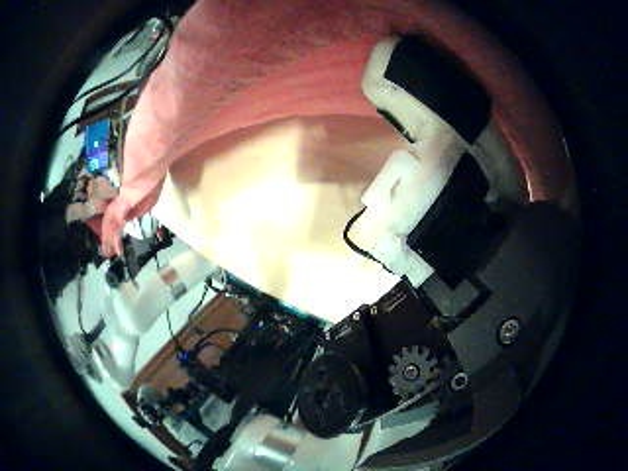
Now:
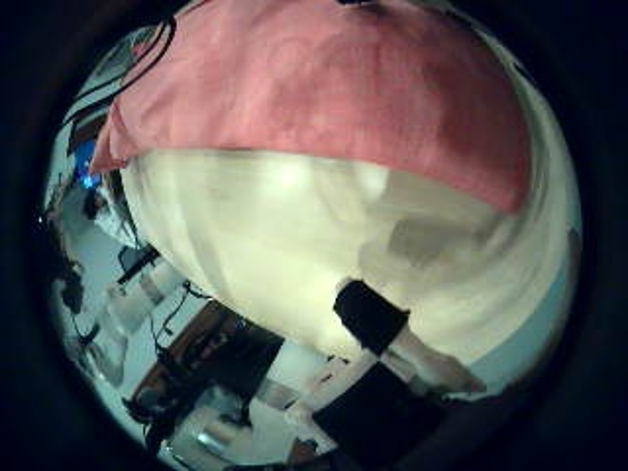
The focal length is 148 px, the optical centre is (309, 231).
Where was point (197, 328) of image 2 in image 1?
[197, 326]
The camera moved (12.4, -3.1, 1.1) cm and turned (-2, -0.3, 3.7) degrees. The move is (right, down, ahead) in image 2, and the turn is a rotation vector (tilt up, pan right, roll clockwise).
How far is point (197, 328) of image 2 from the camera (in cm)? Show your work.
Match in image 1: (197, 326)
Lens distortion: too large to triangulate
Depth ~ 119.0 cm
